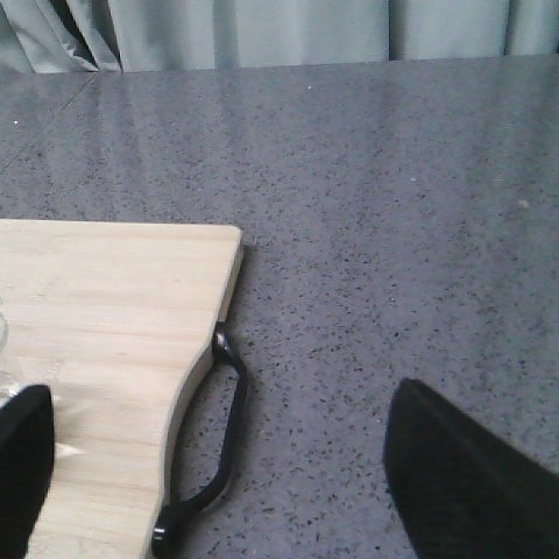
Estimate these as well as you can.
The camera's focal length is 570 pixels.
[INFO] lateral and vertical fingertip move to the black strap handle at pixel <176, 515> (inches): left: 0.7, then down: 3.4
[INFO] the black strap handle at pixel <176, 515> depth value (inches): 8.2
